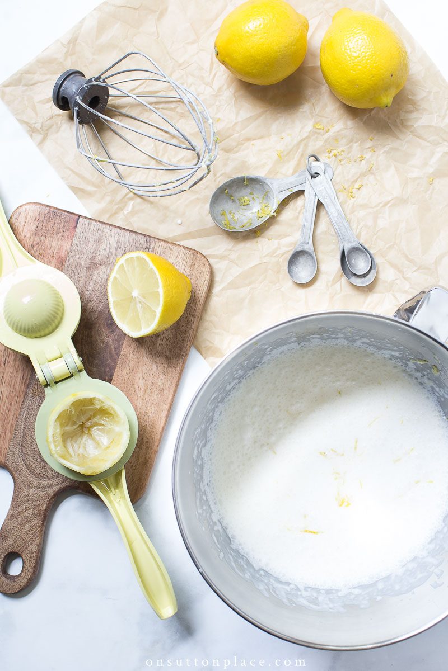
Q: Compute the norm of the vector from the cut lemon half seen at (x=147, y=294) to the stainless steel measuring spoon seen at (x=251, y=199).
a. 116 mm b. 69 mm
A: a
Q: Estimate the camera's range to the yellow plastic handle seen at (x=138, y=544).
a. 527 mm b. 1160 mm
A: a
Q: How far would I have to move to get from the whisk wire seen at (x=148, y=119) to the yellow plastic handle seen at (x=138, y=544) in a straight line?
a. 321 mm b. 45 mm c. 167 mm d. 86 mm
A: a
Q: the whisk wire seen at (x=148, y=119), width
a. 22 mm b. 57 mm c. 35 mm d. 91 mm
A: d
